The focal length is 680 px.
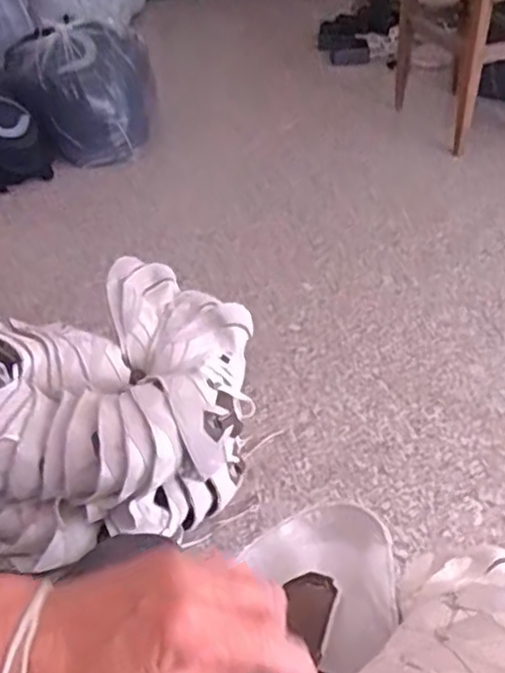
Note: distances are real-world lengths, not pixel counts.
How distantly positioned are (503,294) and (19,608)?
1.209 metres

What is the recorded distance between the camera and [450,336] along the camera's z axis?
1.249 meters

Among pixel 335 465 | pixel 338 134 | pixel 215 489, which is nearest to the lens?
pixel 215 489

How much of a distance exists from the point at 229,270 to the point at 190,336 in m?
0.445

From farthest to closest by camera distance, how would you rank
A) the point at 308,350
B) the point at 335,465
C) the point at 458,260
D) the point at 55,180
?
the point at 55,180 → the point at 458,260 → the point at 308,350 → the point at 335,465

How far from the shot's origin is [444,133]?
1.761 m

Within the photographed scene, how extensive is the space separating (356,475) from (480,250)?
626 millimetres

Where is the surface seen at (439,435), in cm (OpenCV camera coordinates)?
(30.5, 16.2, 109.0)

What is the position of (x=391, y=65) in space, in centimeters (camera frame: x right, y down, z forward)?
(39.6, -76.6, 198.2)

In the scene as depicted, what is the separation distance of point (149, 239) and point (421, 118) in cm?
85.0

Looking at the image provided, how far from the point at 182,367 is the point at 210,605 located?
2.104 ft

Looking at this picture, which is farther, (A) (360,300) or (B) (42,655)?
(A) (360,300)

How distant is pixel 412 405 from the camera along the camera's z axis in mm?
1140

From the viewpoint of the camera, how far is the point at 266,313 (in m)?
1.304

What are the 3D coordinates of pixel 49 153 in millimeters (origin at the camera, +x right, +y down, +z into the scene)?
(-447, -401, 1562)

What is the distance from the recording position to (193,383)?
33.26 inches

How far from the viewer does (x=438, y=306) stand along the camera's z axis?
4.305 feet

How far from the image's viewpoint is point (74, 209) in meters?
1.514

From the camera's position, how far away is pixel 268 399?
116.7 cm

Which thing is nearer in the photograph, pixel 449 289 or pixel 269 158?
pixel 449 289

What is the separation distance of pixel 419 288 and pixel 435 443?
37.6cm

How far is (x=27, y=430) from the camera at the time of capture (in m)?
0.851

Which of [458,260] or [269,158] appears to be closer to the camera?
[458,260]
